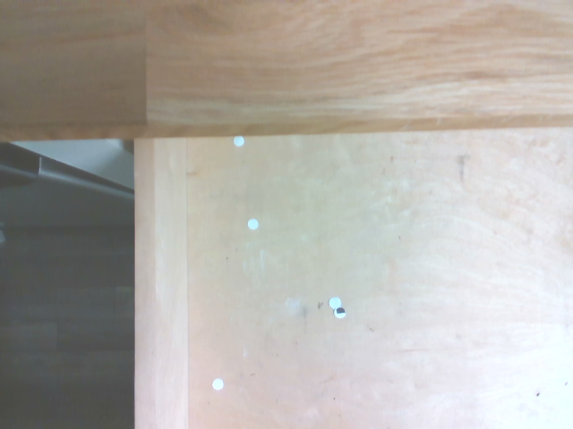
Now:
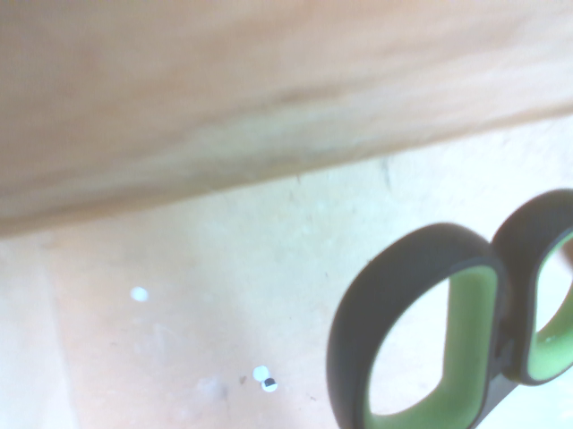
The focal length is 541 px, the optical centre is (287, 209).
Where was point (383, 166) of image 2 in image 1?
[460, 161]
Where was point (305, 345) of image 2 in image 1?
[373, 288]
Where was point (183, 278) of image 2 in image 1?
[288, 218]
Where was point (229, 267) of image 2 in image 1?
[325, 217]
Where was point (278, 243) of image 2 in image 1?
[367, 206]
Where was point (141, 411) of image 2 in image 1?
[238, 314]
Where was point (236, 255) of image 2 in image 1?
[333, 208]
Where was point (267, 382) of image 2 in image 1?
[338, 310]
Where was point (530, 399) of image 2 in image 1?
[541, 366]
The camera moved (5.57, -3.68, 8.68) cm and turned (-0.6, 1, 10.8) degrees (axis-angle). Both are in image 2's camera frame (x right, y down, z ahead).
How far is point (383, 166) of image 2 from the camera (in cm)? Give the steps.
In image 1: (460, 161)
Lens distortion: small
With the camera's turn undone = (460, 161) rotated by (0.6, -1, -10.8) degrees = (437, 125)
Disparity in x = 437 - 383 = 54 px
Pixels from centre = 437 - 287 = 150 px
Depth = (focal length * move right - pixels from centre * move ahead) / disparity = (541 * 5.57 - 150 * 8.68) / 54 = (3013.37 - 1302) / 54 = 1711.37 / 54 = 31.7 cm
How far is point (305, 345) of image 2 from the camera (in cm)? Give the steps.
In image 1: (373, 288)
Lens distortion: small
With the camera's turn undone = (373, 288) rotated by (0.6, -1, -10.8) degrees = (376, 265)
Disparity in y = 265 - 345 = -80 px
Pixels from centre = 265 - 209 = 56 px
Depth = (focal length * move down - pixels from centre * move ahead) / disparity = (541 * (-3.68) - 56 * 8.68) / (-80) = (-1990.88 - 486.08) / (-80) = -2476.96 / (-80) = 31.0 cm
